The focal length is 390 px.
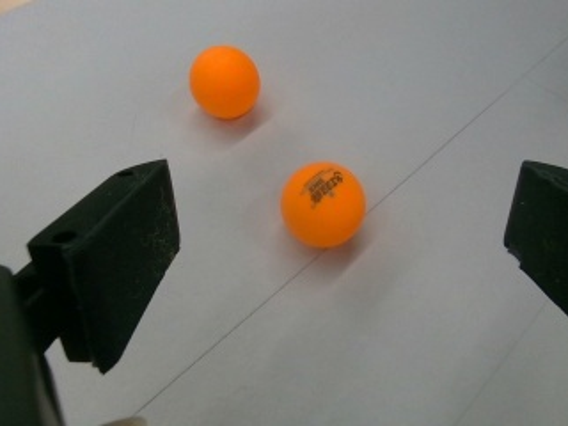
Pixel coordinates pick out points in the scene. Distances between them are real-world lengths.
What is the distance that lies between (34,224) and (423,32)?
281 mm

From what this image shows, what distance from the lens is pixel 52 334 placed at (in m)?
0.067

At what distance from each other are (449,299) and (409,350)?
0.032 meters

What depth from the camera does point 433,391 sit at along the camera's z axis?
6.15 inches

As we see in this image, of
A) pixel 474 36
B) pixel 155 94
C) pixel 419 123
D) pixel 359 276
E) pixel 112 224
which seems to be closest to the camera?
pixel 112 224

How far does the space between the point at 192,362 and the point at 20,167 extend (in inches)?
6.00

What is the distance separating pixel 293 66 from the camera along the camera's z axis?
0.859ft

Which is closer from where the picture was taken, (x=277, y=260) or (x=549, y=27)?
(x=277, y=260)

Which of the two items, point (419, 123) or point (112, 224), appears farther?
point (419, 123)

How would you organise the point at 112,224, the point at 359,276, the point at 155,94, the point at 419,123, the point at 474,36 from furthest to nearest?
the point at 474,36 → the point at 155,94 → the point at 419,123 → the point at 359,276 → the point at 112,224

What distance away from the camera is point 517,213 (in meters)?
0.088

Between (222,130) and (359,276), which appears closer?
(359,276)

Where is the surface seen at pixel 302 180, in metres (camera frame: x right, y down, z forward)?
(0.009, -0.014, 0.169)

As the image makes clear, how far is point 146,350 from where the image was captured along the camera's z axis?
0.172m

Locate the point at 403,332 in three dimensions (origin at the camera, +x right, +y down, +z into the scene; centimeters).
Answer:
(5.4, 5.4, 16.9)

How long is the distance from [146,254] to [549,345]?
17.5 centimetres

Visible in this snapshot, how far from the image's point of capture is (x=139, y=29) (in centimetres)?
28.9

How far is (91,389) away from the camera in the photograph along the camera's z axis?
0.165m

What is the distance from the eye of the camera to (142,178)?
87 mm

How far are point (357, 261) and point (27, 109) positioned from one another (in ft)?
0.731

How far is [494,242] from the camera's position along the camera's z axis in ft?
0.621

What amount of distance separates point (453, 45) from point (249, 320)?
0.789 feet

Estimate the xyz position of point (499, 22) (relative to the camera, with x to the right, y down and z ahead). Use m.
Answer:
(0.168, -0.149, 0.284)
